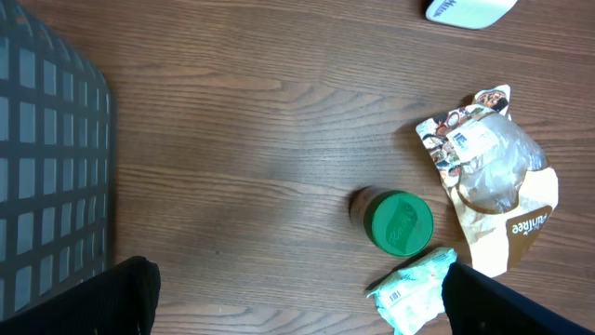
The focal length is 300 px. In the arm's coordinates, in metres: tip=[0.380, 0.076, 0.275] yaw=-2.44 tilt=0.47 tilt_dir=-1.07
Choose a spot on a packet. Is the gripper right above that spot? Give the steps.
Packet: pixel (498, 178)
Going straight down, the gripper lands at: (275, 196)
Gap right in the picture ≈ 0.265 m
Gap up in the picture ≈ 0.025 m
Picture right, in the arm's axes = (cos(yaw), sin(yaw)) = (cos(-2.44), sin(-2.44)) = (-0.764, -0.645)
Picture up, in the arm's axes = (-sin(yaw), cos(yaw)) = (0.645, -0.764)
Move = gap right × picture right + gap up × picture up = 0.265 × (-0.764, -0.645) + 0.025 × (0.645, -0.764) = (-0.186, -0.190) m
Goal = tip + move = (0.380, 0.076) + (-0.186, -0.190) = (0.194, -0.114) m
Distance to move = √((-0.186)² + (-0.190)²) = 0.266 m
Lined up (within 0.02 m)? 0.266 ≥ 0.02, so no
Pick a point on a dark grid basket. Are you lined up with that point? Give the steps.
Dark grid basket: pixel (57, 97)
Going straight down, the gripper lands at: (275, 196)
Gap right in the picture ≈ -0.166 m
Gap up in the picture ≈ 0.084 m
Picture right, in the arm's axes = (cos(yaw), sin(yaw)) = (cos(-2.44), sin(-2.44)) = (-0.764, -0.645)
Picture up, in the arm's axes = (-sin(yaw), cos(yaw)) = (0.645, -0.764)
Move = gap right × picture right + gap up × picture up = -0.166 × (-0.764, -0.645) + 0.084 × (0.645, -0.764) = (0.181, 0.043) m
Goal = tip + move = (0.380, 0.076) + (0.181, 0.043) = (0.561, 0.119) m
Distance to move = √(0.181² + 0.043²) = 0.186 m
Lined up (within 0.02 m)? 0.186 ≥ 0.02, so no
